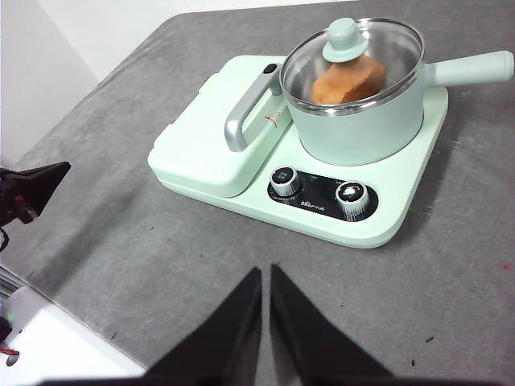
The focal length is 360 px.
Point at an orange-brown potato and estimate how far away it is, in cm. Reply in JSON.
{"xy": [348, 80], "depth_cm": 40.0}
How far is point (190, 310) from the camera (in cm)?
44.2
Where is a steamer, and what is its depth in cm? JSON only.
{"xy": [358, 121], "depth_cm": 37.1}
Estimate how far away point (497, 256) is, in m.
0.364
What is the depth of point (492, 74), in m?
0.367
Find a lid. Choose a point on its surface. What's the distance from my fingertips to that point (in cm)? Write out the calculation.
Where the fingertips would meet: pixel (266, 279), depth ≈ 12.3 cm
Lid: pixel (346, 48), depth ≈ 37.9 cm
Ahead = object depth − fingertip depth = 37.9 − 12.3 = 25.6 cm
Right of the fingertips ≈ 8.5 cm
Down from the fingertips ≈ -17.9 cm
Distance = √(ahead² + right² + down²) = √(25.6² + 8.5² + (-17.9)²) = 32.4 cm
